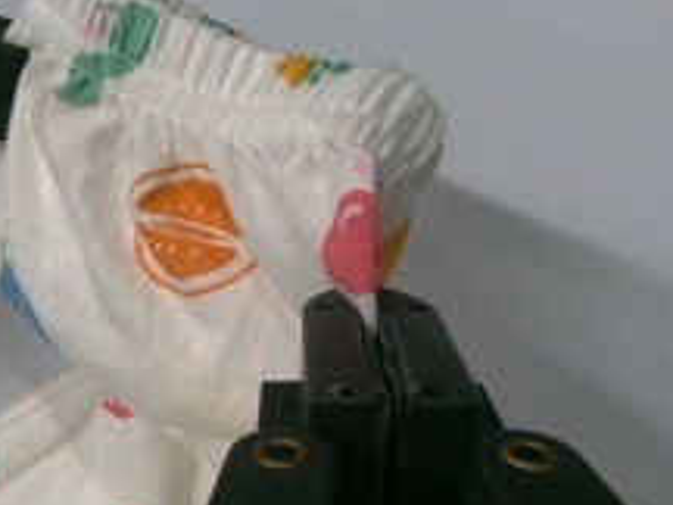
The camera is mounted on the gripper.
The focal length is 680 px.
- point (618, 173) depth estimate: 8.1 inches
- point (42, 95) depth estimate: 5.8 inches
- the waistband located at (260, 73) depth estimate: 5.3 inches
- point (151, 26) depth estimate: 5.6 inches
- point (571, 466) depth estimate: 2.7 inches
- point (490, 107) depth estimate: 9.5 inches
